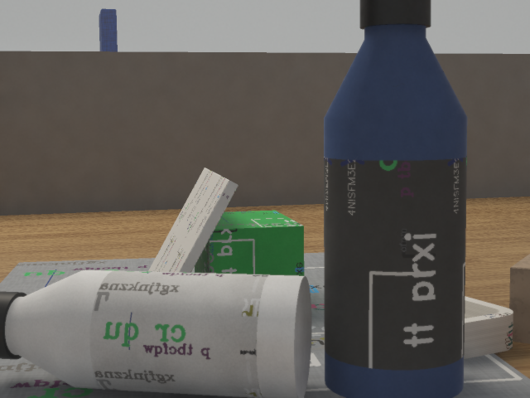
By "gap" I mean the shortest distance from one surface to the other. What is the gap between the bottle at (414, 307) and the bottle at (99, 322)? approximately 0.006 meters
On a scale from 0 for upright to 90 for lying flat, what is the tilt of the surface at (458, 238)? approximately 0 deg
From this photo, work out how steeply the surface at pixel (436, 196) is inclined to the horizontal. approximately 90 deg
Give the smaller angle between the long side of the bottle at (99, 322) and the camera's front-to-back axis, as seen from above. approximately 79 deg
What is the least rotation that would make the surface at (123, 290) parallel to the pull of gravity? approximately 55 deg
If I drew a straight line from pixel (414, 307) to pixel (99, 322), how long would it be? approximately 0.129 meters
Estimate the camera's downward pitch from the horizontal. approximately 6 deg
